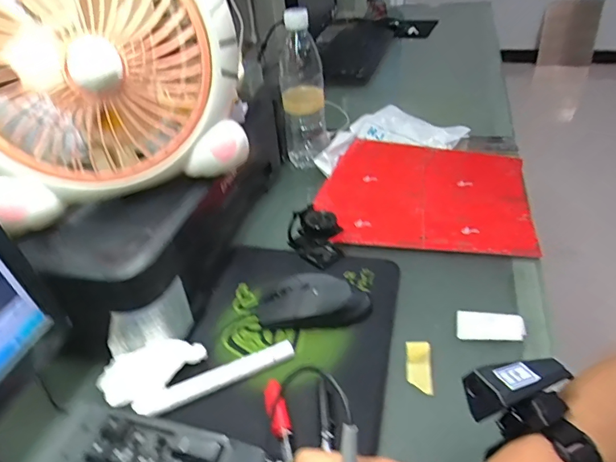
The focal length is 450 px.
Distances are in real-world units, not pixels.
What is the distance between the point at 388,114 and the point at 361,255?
1.141ft

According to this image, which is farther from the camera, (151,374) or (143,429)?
(151,374)

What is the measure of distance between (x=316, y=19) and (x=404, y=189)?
34.47 inches

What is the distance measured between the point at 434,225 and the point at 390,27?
1006 mm

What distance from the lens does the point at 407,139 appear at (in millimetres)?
731

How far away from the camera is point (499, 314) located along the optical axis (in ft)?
1.46

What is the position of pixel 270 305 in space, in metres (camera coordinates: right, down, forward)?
(-0.038, 0.074, 0.453)

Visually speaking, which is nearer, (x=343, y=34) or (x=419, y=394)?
(x=419, y=394)

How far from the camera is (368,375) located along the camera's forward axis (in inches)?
15.95

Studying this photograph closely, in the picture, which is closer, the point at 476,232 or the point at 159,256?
the point at 159,256

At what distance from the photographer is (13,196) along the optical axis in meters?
0.38

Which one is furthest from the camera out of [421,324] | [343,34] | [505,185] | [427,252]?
[343,34]

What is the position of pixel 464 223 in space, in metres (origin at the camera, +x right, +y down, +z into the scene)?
(0.193, -0.009, 0.560)

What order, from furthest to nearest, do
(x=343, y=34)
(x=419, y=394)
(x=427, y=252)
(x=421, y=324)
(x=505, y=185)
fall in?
1. (x=343, y=34)
2. (x=505, y=185)
3. (x=427, y=252)
4. (x=421, y=324)
5. (x=419, y=394)

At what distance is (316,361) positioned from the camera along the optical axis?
0.41 m

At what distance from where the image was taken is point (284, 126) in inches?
27.66

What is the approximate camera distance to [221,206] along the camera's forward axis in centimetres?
50.4

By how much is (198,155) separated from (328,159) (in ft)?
0.90

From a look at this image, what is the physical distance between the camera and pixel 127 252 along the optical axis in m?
0.38

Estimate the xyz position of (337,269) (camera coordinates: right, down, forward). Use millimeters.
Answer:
(34, 45, 520)

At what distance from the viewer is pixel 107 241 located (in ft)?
1.28

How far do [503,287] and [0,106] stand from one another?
0.48 m

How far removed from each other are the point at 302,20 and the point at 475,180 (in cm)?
32.0
